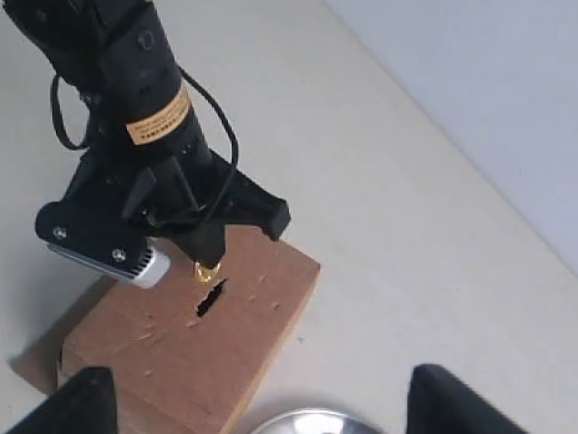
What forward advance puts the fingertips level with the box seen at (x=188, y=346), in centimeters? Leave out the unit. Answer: 31.7
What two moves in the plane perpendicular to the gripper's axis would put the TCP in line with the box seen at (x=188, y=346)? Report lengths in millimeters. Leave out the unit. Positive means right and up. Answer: [-49, -172]
